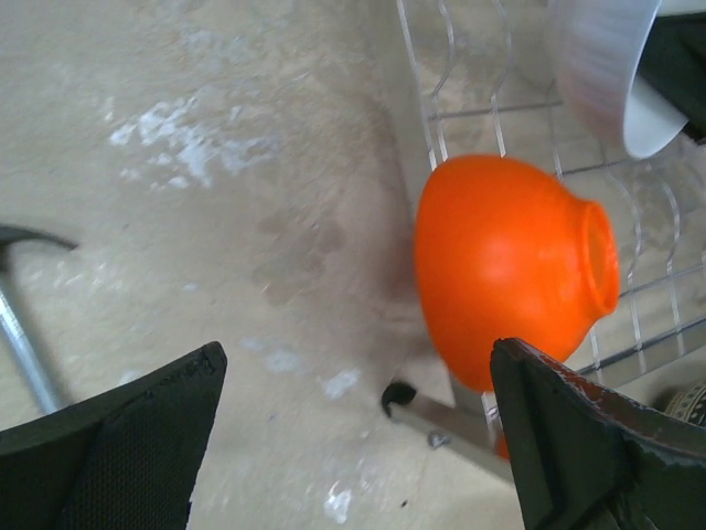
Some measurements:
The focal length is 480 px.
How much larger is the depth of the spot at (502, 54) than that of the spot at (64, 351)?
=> It's 8.7 cm deeper.
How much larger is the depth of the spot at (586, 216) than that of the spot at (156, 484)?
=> It's 7.2 cm deeper.
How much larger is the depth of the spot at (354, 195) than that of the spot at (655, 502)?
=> It's 21.2 cm deeper.
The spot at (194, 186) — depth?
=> It's 24.6 cm away.
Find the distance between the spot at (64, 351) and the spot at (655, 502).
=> Straight line: 23.9 cm.
